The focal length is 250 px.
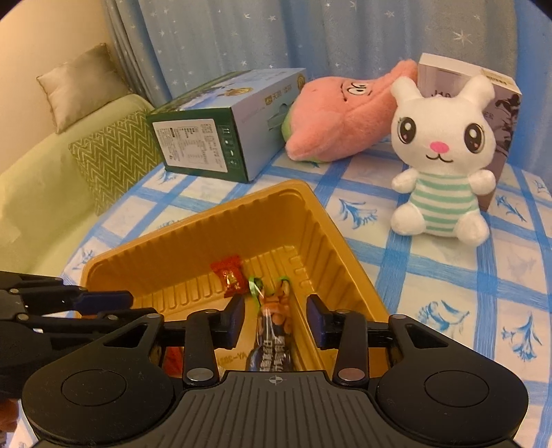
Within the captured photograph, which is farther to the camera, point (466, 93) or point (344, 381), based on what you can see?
point (466, 93)

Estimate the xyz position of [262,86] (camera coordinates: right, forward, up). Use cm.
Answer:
(-2.2, 36.5, 24.6)

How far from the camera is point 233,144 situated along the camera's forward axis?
347 millimetres

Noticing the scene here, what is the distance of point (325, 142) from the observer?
316 mm

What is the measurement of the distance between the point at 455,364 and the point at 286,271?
22.0 centimetres

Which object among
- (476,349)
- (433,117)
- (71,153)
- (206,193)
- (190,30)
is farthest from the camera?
(71,153)

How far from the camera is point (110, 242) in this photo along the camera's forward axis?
359mm

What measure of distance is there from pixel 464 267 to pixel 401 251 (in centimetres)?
8.0

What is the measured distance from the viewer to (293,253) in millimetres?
280

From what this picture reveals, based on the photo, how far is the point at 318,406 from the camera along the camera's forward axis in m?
0.047

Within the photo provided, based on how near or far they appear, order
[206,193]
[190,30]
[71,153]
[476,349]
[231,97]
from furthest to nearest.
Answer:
1. [71,153]
2. [190,30]
3. [206,193]
4. [231,97]
5. [476,349]

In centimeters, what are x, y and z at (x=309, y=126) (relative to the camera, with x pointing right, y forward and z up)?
(4.5, 31.9, 14.9)

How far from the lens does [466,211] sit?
0.710ft

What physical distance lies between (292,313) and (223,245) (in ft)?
0.330

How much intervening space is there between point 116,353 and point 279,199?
21.8 centimetres

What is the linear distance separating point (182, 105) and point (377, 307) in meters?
0.392

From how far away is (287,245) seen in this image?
28.7 cm

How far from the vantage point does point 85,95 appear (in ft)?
2.766

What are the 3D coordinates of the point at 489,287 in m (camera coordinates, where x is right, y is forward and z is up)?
(0.235, 0.207, -0.054)

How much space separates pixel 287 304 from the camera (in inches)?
9.15

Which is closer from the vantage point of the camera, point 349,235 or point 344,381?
point 344,381

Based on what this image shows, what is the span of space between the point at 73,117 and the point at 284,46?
40.34 inches

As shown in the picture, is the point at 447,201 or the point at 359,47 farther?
the point at 359,47
